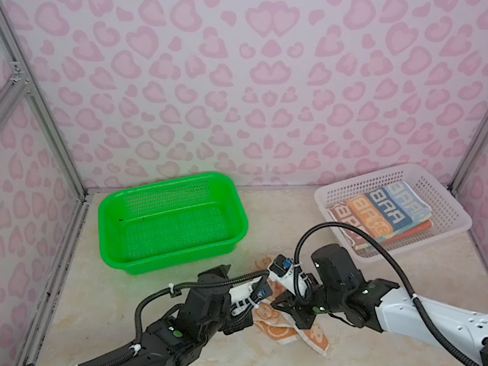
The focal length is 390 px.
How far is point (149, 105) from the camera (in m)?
1.047
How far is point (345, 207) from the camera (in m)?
1.099
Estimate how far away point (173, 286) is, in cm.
67.2
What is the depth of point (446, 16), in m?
0.884
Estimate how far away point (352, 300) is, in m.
0.654
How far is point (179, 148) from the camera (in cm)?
115.1
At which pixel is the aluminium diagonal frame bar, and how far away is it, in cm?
(18, 91), 89.6 cm
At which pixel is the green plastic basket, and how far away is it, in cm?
(143, 228), 113.6 cm
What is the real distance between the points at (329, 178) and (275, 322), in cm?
52.4
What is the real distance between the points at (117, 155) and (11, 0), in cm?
44.3
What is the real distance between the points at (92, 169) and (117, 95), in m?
0.290
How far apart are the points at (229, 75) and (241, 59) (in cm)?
5.4
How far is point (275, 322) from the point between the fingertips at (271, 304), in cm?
8.9
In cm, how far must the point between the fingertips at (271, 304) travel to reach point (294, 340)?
11.0
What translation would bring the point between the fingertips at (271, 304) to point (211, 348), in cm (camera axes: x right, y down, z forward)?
-13.6, 11.2, 4.8
